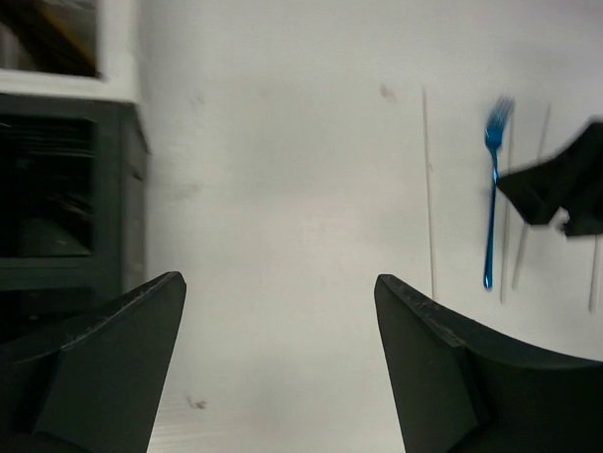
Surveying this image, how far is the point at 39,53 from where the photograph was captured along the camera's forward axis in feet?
0.79

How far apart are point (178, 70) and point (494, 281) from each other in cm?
39.4

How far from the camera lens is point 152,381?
0.12 m

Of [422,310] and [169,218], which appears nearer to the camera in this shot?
[422,310]

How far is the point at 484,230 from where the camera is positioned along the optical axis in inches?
17.09

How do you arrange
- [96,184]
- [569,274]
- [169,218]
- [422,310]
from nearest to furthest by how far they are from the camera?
[422,310], [96,184], [169,218], [569,274]

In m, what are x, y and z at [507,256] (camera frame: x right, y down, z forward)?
(0.233, 0.034, 0.441)

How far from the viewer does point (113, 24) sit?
0.21m

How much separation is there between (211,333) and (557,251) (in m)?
0.41

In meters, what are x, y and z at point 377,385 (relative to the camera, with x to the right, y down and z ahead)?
(0.076, 0.159, 0.383)

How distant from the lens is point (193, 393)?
0.33 metres

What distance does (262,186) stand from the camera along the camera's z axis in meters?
0.36

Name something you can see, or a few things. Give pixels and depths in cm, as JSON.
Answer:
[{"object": "black caddy", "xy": [60, 191], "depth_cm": 30.3}]

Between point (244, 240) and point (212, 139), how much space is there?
9.7 centimetres

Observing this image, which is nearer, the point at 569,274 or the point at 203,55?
the point at 203,55

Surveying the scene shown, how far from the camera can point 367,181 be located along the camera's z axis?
15.62 inches

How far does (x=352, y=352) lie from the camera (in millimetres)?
379

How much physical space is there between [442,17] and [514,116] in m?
0.14
